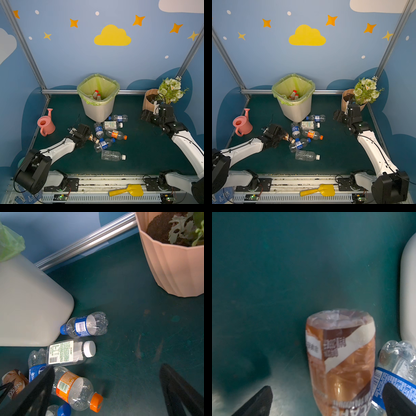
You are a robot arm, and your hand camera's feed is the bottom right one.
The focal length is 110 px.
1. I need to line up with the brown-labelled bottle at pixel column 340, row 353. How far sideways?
It comes to 12 millimetres to the right.
